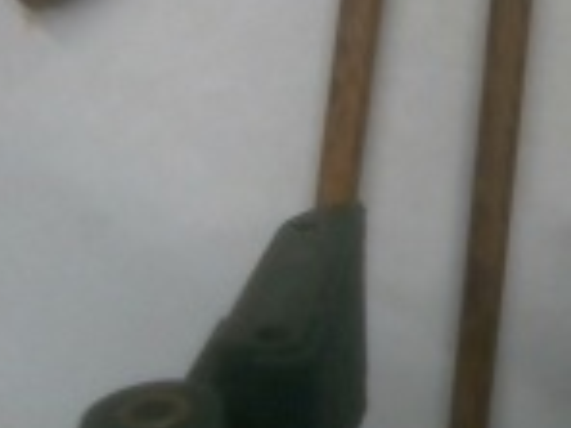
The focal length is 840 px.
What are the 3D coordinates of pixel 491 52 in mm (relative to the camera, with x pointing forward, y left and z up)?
(122, -31, 24)

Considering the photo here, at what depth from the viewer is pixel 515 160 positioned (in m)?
0.121

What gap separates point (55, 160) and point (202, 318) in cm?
3.3

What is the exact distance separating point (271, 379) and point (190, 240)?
6.3cm

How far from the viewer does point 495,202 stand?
122mm

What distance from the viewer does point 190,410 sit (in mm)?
68

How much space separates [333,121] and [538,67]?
0.104ft

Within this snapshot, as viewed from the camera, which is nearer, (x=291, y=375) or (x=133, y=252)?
(x=291, y=375)

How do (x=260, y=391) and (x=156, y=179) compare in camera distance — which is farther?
(x=156, y=179)

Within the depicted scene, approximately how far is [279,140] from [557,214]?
43 millimetres

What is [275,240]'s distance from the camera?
90 millimetres

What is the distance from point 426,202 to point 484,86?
0.019 metres

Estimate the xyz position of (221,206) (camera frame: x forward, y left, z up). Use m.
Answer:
(0.131, 0.009, 0.001)

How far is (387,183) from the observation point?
0.412 ft

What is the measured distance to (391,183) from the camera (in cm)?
12.6

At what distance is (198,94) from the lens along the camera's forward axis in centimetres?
13.3

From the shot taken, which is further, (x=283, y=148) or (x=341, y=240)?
(x=283, y=148)

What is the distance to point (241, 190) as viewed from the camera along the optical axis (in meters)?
0.131

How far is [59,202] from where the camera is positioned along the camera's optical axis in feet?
0.449

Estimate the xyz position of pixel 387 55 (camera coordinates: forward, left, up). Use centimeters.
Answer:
(12.6, -1.6, 2.4)

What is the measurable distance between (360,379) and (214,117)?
5.5 cm
